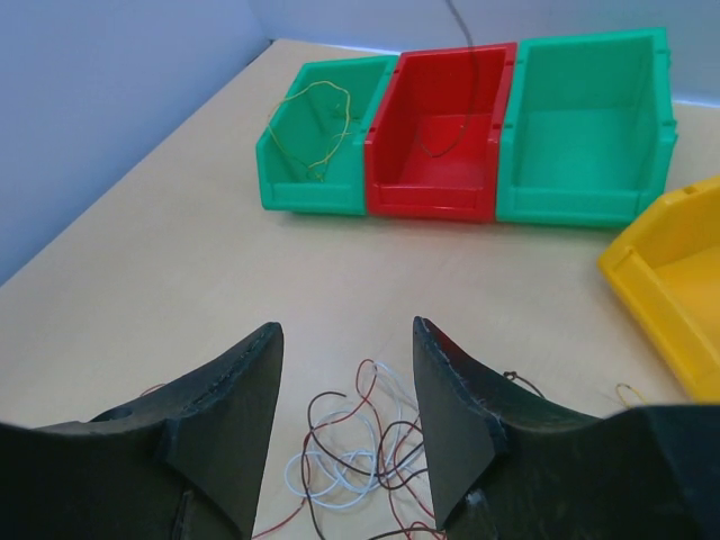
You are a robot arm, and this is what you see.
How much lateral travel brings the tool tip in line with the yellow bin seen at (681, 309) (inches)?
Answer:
Should be 8.1 in right.
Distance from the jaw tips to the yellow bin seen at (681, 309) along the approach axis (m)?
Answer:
Something like 0.078 m.
